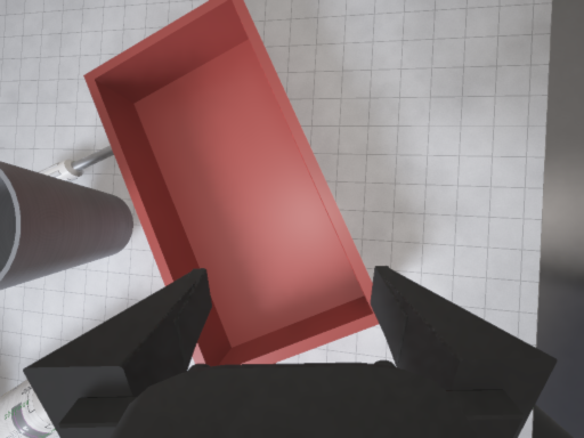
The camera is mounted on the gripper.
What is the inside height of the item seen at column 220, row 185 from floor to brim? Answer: 4 cm
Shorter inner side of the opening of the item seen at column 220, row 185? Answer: 11 cm
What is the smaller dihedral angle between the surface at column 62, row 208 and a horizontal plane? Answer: 82 deg
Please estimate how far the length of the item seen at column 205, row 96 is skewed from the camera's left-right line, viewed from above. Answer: 66 deg
